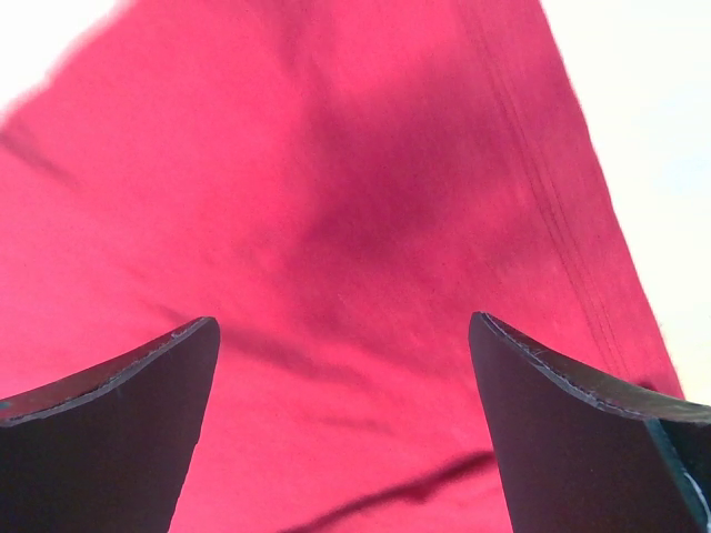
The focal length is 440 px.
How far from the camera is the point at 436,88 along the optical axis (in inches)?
6.11

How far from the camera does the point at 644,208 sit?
6.43 inches

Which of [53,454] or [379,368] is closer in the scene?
[53,454]

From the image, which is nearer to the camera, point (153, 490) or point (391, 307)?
point (153, 490)

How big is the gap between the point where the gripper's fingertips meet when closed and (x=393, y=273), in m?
0.042

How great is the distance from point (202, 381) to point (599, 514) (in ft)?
0.355

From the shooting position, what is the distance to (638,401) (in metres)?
0.075

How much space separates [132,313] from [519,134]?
181 millimetres

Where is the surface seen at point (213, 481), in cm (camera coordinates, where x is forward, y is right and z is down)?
(23.5, -7.7, 11.4)

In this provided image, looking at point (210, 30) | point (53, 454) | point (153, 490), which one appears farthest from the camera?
point (210, 30)

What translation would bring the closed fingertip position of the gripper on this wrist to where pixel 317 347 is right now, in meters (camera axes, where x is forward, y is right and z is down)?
(0.049, -0.013, 0.016)

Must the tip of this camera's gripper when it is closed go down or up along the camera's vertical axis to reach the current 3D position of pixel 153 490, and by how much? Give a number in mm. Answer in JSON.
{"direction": "down", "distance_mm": 33}

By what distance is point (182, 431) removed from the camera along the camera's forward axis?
0.391 feet

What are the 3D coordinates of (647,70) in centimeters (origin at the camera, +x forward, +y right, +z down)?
(14.7, 9.8, -6.8)

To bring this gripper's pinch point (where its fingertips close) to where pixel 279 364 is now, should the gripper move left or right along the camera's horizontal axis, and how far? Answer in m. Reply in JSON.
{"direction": "left", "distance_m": 0.031}

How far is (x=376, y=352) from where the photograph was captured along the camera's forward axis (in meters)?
0.196

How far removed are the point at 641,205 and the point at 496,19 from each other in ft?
0.285

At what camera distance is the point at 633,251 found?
0.556 ft

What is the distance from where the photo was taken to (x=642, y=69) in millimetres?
147

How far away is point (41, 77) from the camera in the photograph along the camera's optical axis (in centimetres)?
16.6

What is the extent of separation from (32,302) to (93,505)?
0.163 meters

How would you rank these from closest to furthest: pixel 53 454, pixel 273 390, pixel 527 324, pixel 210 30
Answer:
pixel 53 454, pixel 210 30, pixel 527 324, pixel 273 390

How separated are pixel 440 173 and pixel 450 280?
44mm

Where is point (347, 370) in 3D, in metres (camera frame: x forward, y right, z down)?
(0.201, -0.005, 0.046)

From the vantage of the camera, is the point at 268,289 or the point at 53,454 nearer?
the point at 53,454

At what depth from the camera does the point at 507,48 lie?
14.9 cm

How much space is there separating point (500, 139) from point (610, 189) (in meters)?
0.046
